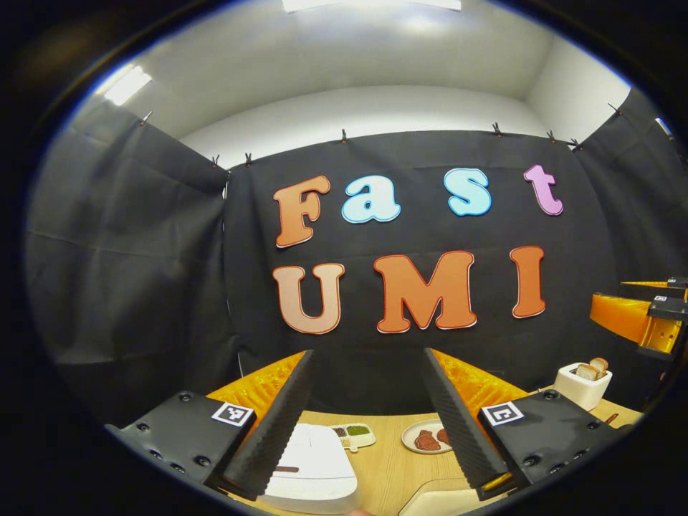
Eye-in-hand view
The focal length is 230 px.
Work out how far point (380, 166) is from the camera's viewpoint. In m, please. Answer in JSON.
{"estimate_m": 0.921}
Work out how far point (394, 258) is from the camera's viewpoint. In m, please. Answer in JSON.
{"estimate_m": 0.807}
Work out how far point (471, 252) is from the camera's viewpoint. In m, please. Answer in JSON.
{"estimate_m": 0.720}
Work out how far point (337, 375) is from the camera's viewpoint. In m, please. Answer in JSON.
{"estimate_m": 0.799}
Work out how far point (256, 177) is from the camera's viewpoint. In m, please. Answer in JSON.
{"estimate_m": 1.154}
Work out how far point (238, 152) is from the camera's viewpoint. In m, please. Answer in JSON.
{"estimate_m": 1.351}
